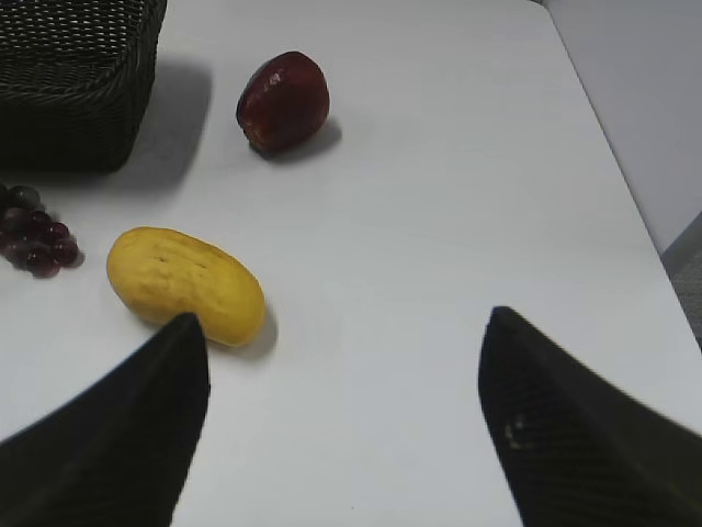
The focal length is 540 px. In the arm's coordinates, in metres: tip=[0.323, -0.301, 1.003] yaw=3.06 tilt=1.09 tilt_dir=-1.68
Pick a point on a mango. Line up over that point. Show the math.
Mango: pixel (183, 284)
Going straight down, the gripper lands: below the image
Offset right in the image: about -0.091 m
Offset up in the image: about 0.137 m
Image right, in the arm's axes = (cos(yaw), sin(yaw)) = (cos(3.06), sin(3.06)) = (-0.997, 0.082)
Image up, in the arm's axes = (-sin(yaw), cos(yaw)) = (-0.082, -0.997)
Move = offset right * image right + offset up * image up = -0.091 * (-0.997, 0.082) + 0.137 * (-0.082, -0.997) = (0.079, -0.144) m
Target = tip + move = (0.323, -0.301) + (0.079, -0.144) = (0.402, -0.445) m
Length of the move = sqrt(0.079^2 + (-0.144)^2) = 0.164 m
Already lined up (within 0.02 m)? 0.164 >= 0.02, so no
